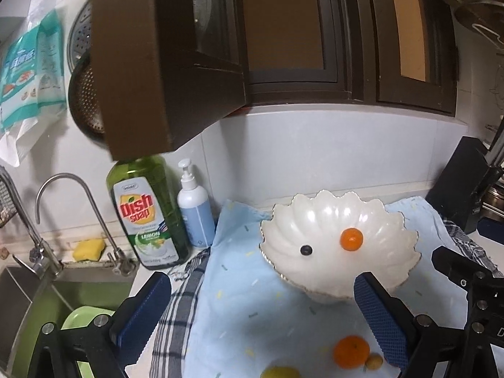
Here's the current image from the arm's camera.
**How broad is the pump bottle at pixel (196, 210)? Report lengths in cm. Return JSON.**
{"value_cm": 5.7}

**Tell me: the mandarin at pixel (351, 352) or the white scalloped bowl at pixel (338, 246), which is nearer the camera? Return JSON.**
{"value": "mandarin"}

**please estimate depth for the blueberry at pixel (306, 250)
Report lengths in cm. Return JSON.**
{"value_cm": 40.2}

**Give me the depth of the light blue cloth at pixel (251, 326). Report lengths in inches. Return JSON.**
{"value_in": 11.5}

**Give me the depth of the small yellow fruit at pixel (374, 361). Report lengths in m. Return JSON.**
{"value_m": 0.208}

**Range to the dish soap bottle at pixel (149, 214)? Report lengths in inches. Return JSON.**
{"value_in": 13.3}

